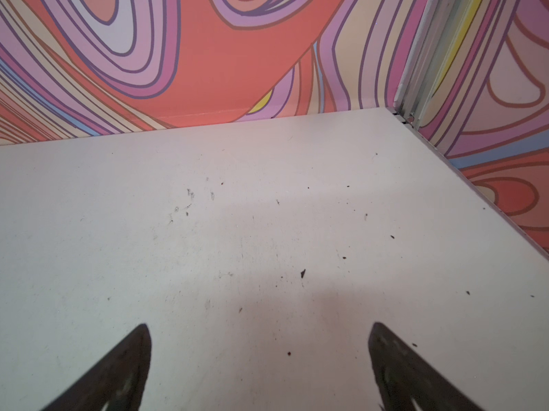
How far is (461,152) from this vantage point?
346 mm

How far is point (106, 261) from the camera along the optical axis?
197mm

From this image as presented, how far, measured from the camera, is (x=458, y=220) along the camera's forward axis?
8.79 inches

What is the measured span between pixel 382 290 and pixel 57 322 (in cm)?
24.6

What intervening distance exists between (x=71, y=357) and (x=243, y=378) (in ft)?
0.39

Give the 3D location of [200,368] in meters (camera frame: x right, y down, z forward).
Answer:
(-0.048, 0.098, 0.145)

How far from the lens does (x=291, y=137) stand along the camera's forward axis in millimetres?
329

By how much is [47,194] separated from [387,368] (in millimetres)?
367

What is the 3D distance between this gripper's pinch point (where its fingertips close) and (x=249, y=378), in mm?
70

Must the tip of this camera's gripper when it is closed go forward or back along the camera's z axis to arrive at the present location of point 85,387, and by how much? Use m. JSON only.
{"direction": "back", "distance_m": 0.034}

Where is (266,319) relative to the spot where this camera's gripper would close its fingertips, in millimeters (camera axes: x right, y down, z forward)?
(2, 26, 71)

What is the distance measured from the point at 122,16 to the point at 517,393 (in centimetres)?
50.5

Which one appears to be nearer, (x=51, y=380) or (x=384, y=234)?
(x=51, y=380)

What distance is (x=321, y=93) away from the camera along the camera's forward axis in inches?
15.54

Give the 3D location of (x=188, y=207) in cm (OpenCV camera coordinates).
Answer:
(-9.3, 0.2, 24.1)

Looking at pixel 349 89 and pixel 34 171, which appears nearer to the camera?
pixel 34 171

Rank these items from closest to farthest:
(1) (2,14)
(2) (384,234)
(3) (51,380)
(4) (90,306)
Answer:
1. (3) (51,380)
2. (4) (90,306)
3. (2) (384,234)
4. (1) (2,14)

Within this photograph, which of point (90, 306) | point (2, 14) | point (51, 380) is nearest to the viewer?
point (51, 380)

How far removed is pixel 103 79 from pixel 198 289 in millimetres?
357

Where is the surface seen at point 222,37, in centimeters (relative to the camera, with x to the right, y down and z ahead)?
(-7.6, -22.6, 32.5)

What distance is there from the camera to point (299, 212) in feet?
0.77

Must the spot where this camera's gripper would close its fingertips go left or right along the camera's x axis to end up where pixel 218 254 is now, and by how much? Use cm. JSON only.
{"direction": "left", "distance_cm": 4.2}

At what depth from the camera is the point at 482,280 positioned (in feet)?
0.61

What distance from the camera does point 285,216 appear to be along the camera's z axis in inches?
9.06

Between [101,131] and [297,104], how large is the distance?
34.7 cm

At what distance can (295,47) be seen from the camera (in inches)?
13.65
